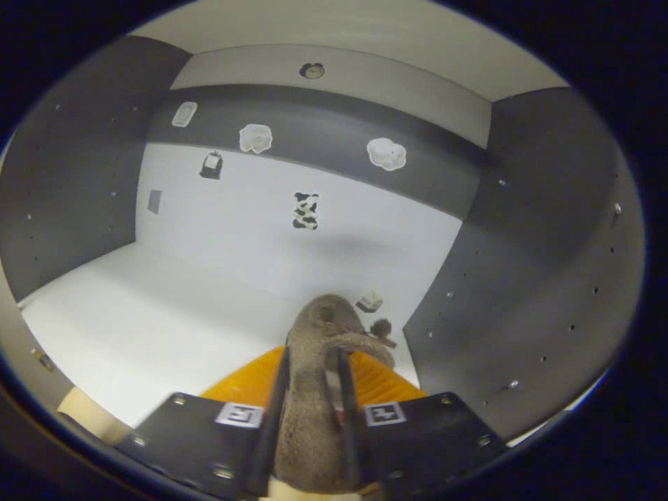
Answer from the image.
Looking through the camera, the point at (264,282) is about 0.31 m away.
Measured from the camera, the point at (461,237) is 0.26 m away.
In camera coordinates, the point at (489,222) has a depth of 0.21 m.
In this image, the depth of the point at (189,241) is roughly 0.29 m.
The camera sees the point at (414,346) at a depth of 0.26 m.
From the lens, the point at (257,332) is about 0.22 m away.
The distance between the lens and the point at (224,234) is 0.28 m.
